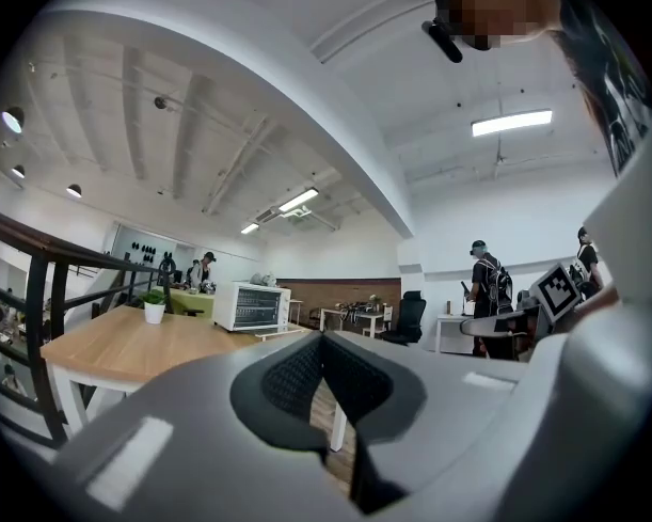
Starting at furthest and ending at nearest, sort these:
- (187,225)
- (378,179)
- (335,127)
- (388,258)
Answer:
(187,225), (388,258), (378,179), (335,127)

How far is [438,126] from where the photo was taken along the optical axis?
163.6 centimetres

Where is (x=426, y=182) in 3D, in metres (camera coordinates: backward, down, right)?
(-2.714, -1.556, 2.018)

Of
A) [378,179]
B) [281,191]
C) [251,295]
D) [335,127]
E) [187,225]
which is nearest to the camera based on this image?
[251,295]

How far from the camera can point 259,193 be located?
406.5 centimetres

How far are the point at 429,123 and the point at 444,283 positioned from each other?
2.698 m

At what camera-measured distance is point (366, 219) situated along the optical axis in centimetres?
392.2

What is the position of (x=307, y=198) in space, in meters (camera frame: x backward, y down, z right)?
(-3.114, -1.284, -0.368)

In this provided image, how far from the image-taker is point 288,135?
2299 millimetres

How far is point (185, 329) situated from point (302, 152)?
10.444ft

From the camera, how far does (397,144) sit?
2.037m

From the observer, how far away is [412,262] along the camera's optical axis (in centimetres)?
273.3

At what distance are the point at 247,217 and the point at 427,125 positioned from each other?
585.0 cm

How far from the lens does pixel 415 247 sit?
275.3cm

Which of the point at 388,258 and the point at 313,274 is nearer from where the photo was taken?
the point at 388,258

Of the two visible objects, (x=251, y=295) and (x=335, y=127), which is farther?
(x=335, y=127)

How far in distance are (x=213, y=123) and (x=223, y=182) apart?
1.569 metres

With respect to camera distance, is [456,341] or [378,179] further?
[456,341]

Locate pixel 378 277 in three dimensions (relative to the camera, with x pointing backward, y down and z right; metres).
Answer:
(-3.453, 0.358, 1.149)

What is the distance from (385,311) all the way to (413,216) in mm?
2002

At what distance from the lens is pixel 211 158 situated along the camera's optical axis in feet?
9.147

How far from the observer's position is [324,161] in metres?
2.859

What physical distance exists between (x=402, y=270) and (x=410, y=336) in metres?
1.241
